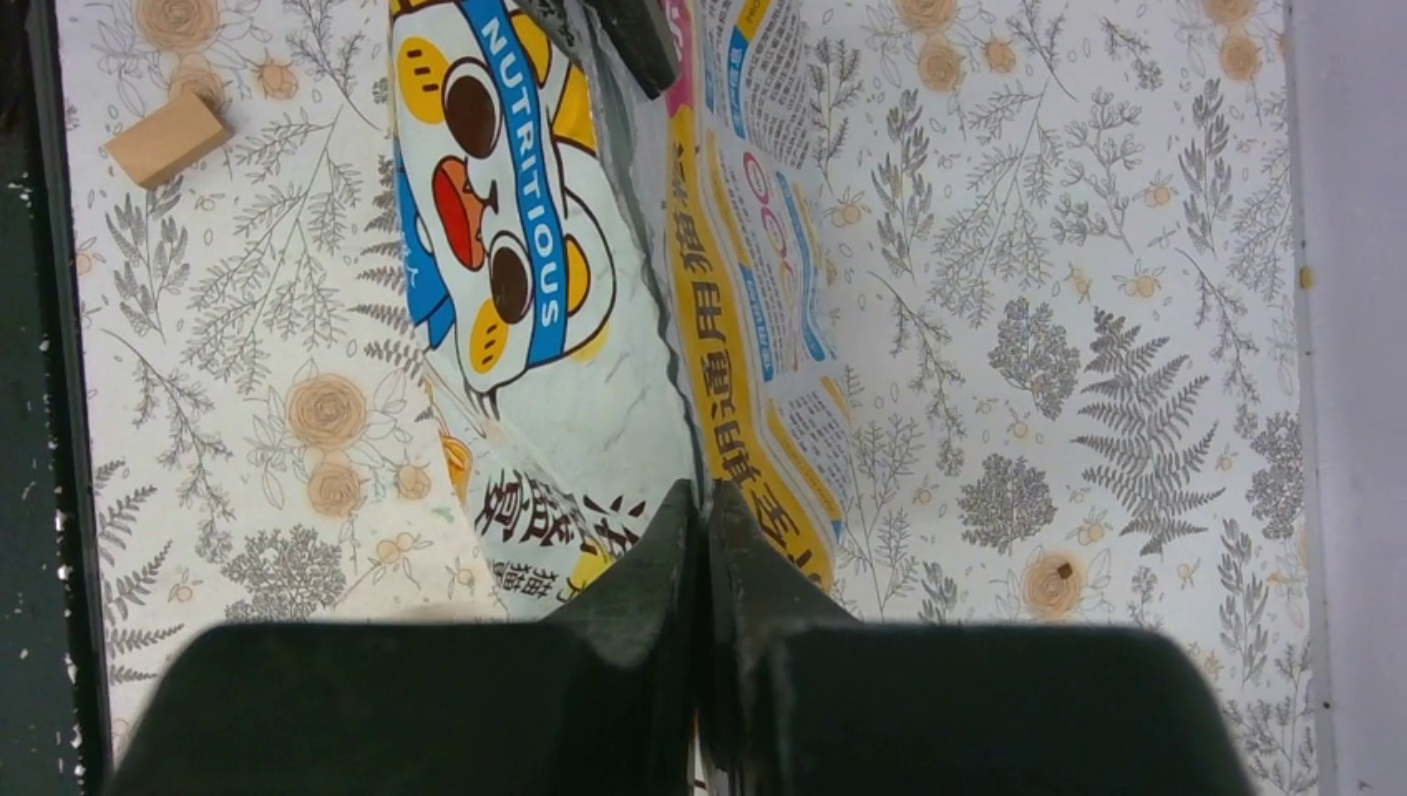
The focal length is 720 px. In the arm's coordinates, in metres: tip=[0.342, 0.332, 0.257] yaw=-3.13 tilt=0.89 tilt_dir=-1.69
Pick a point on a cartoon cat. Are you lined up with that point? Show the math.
Cartoon cat: pixel (510, 269)
Going straight down, the gripper lands at: (643, 441)
Error right in the picture ~ -0.046 m
Error up in the picture ~ 0.058 m
Picture right, in the arm's axes = (cos(yaw), sin(yaw)) = (cos(-3.13), sin(-3.13)) = (-1.000, -0.012)
Picture up, in the arm's axes = (-sin(yaw), cos(yaw)) = (0.012, -1.000)
Move = error right * picture right + error up * picture up = -0.046 * (-1.000, -0.012) + 0.058 * (0.012, -1.000) = (0.047, -0.057) m
Goal = tip + move = (0.342, 0.332) + (0.047, -0.057) = (0.389, 0.275) m
Distance to move = sqrt(0.047**2 + (-0.057)**2) = 0.074 m
Lined up (within 0.02 m)? 0.074 >= 0.02, so no
